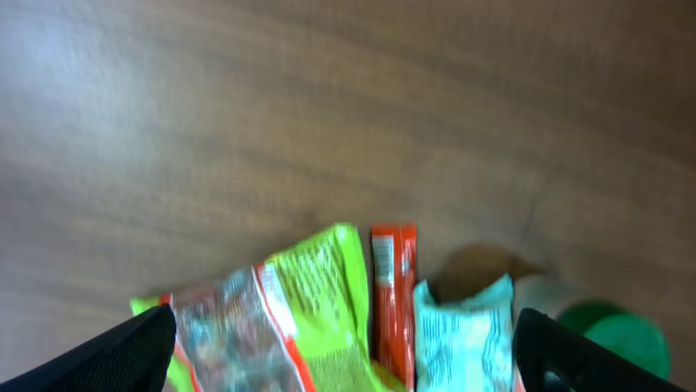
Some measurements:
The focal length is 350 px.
how far ahead of the gripper tips is the red packet at pixel (393, 235) along its axis 16.0cm
Where's the red packet at pixel (393, 235) relative to the claw, left or right? right
